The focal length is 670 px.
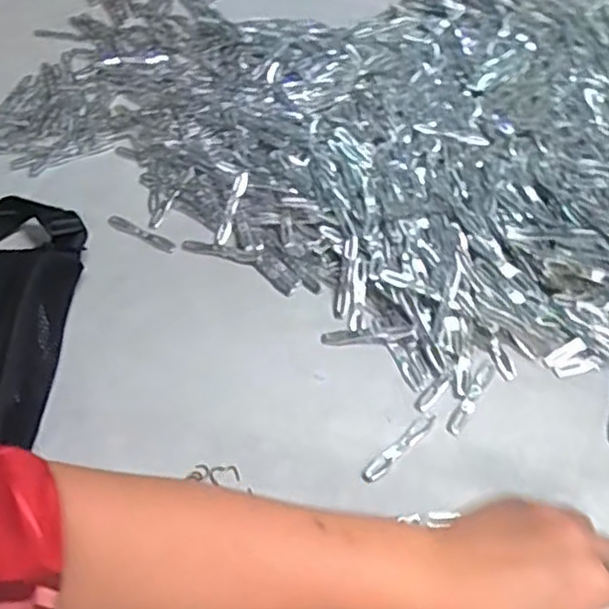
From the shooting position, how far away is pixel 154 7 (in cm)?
80.4

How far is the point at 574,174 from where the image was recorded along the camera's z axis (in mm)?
622

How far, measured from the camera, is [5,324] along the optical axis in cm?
43.6

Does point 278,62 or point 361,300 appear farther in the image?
point 278,62

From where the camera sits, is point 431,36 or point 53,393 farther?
point 431,36

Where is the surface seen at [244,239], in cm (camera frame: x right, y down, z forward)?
(-5.1, -5.5, 57.3)

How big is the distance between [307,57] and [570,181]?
0.305 meters

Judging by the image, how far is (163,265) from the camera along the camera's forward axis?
56.1cm

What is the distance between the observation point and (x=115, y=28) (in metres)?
0.773

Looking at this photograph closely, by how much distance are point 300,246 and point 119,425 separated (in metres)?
0.209

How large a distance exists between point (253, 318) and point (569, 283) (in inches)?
9.80

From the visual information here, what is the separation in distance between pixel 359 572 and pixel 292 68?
1.772 ft

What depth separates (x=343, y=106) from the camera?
657 millimetres

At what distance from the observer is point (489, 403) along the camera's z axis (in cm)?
49.4

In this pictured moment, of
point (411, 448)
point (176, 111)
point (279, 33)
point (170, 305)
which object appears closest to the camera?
point (411, 448)

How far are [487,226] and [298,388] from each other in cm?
21.3

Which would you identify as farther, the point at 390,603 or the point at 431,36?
the point at 431,36

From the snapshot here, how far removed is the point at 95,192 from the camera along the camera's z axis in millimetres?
610

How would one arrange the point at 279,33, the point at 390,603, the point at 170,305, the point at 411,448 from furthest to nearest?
the point at 279,33, the point at 170,305, the point at 411,448, the point at 390,603

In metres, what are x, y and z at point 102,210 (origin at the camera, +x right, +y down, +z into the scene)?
(-0.180, -0.083, 0.592)

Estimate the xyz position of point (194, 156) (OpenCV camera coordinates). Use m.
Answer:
(-0.103, -0.138, 0.627)

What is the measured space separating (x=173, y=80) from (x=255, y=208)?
0.711 feet

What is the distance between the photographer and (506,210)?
58.0 cm
